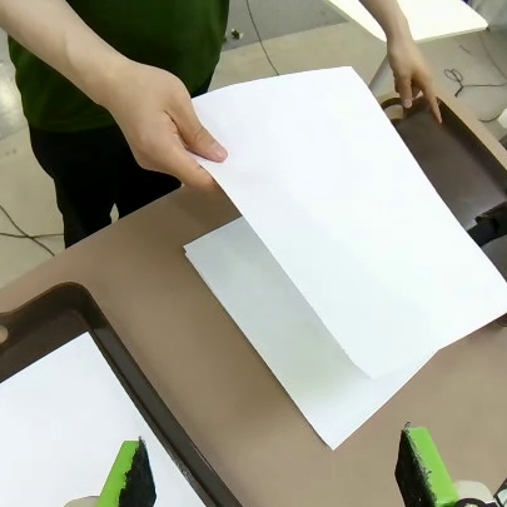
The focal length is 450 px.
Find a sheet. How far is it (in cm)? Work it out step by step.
Position in the image: (328, 387)
Opposite edges: (217, 231), (383, 404)
Apparent span = sqrt((383 - 217)^2 + (404 - 231)^2) = 240 px
True span ≈ 30.4 cm
Distance = focal length * true span / apparent span = 450 * 30.4 / 240 = 57.0 cm
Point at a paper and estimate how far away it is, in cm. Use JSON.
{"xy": [33, 446], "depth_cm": 42.7}
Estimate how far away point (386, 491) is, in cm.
49.9
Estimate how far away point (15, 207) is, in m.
1.462
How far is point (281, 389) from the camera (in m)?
0.517
